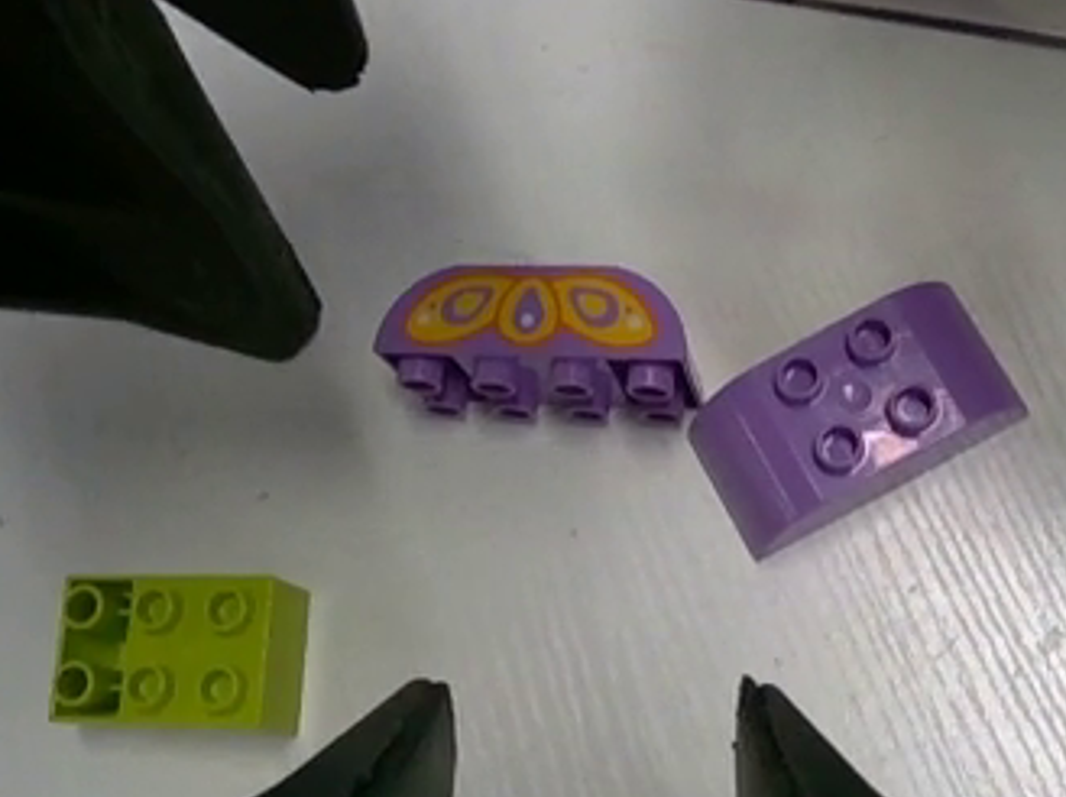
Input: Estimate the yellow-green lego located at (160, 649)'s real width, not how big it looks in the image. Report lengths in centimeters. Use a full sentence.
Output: A grasp on the yellow-green lego located at (160, 649) requires a jaw opening of about 3.2 centimeters.
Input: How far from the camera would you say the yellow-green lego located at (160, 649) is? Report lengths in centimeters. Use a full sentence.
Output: From the viewpoint of this photo, the yellow-green lego located at (160, 649) is 26.2 centimeters away.
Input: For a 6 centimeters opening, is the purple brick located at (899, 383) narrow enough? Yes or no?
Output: yes
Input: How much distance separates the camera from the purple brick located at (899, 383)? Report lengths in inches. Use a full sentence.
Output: The camera sees the purple brick located at (899, 383) at a depth of 9.7 inches.
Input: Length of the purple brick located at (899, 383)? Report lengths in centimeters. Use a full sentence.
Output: The object referred to as the purple brick located at (899, 383) is roughly 6.0 centimeters long.
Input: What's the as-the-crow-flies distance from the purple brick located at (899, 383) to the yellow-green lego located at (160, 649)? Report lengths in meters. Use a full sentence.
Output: The distance from the purple brick located at (899, 383) to the yellow-green lego located at (160, 649) is 0.159 meters.
